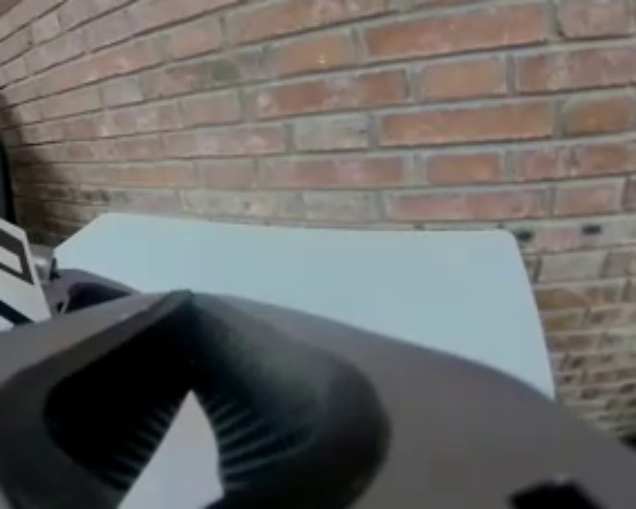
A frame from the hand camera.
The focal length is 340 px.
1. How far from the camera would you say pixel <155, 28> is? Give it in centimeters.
39.8 centimeters
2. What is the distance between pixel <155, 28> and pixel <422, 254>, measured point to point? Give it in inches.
20.5 inches
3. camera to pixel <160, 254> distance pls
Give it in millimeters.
560 millimeters
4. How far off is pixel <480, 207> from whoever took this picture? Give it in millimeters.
488 millimeters
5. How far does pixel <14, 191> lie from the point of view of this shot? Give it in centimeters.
77.7 centimeters
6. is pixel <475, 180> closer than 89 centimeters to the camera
Yes
